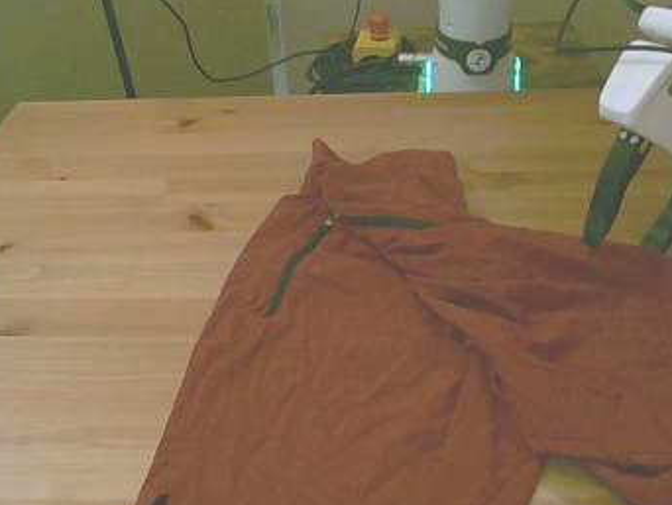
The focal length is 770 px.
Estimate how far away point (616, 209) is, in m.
0.639
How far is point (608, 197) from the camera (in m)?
0.642
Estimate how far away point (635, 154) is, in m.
0.628
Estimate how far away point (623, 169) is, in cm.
63.3
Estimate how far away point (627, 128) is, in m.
0.635
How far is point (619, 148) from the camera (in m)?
0.639
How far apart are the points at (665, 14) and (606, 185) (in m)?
0.147
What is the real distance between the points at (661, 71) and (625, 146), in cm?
7.1
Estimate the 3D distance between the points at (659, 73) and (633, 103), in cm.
2.9
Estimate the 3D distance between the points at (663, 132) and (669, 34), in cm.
7.9
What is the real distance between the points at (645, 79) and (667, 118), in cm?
4.8
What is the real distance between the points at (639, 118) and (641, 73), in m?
0.035
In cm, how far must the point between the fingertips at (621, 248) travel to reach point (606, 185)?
7.1
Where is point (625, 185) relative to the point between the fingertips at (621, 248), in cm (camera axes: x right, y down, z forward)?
-1.2, -5.8, -4.3
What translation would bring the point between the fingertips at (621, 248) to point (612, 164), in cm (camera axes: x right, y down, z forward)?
-2.0, -7.5, -3.5
